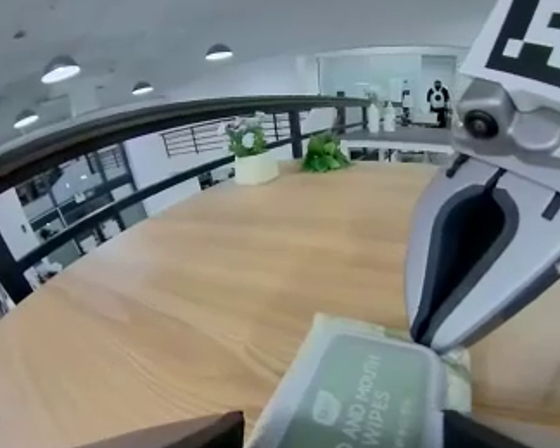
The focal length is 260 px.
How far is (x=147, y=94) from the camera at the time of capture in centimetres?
579.3

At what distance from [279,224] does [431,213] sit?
32.9 centimetres

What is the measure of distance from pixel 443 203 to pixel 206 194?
26.42 inches

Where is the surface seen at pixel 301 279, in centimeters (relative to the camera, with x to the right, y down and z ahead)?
(2.3, 6.2, 29.1)

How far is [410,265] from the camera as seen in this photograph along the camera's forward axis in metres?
0.136

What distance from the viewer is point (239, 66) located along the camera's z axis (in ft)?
17.680

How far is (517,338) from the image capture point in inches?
5.93

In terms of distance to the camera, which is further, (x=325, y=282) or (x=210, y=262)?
(x=210, y=262)

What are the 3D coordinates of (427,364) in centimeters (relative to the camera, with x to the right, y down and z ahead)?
(6.7, 6.3, 9.5)

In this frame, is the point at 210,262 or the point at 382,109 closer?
the point at 210,262

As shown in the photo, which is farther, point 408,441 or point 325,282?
point 325,282

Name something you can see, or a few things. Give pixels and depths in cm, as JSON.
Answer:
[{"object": "pack", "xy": [344, 435], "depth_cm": 7.5}]

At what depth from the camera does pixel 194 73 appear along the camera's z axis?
18.287 feet

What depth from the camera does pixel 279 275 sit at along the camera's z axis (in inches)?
12.10

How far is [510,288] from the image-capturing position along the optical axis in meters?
0.081

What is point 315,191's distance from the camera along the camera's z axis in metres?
0.601

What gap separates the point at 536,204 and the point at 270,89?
607.3 centimetres

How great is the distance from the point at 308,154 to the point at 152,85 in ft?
21.082
